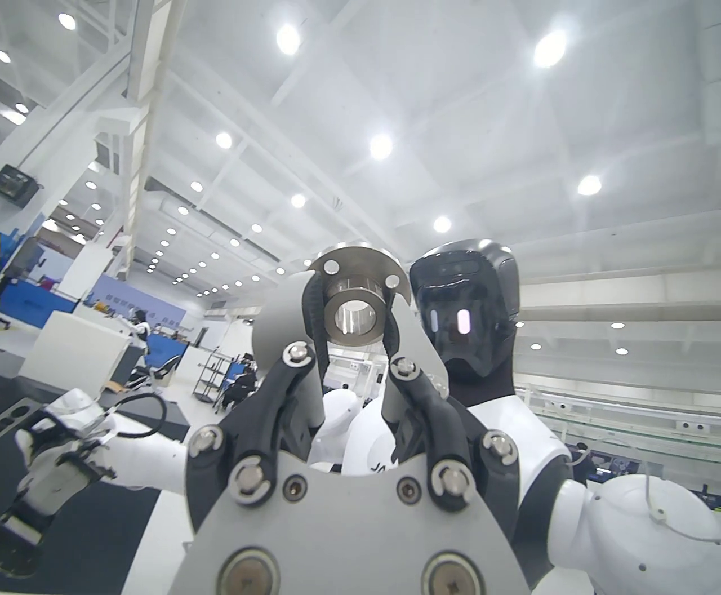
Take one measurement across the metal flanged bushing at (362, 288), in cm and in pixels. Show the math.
Actual size ≈ 4.9 cm
Edge pixels: (351, 243), (376, 340)
Apparent size = √((376 − 351)² + (340 − 243)²) = 100 px
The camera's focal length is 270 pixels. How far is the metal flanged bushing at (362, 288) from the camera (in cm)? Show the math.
Distance from the camera = focal length × actual size / apparent size = 270 × 4.9 / 100 = 13.2 cm
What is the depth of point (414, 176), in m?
4.82
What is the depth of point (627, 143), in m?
3.40
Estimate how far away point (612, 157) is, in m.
3.62
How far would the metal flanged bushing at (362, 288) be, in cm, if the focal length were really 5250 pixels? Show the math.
Distance from the camera = focal length × actual size / apparent size = 5250 × 4.9 / 100 = 257.3 cm
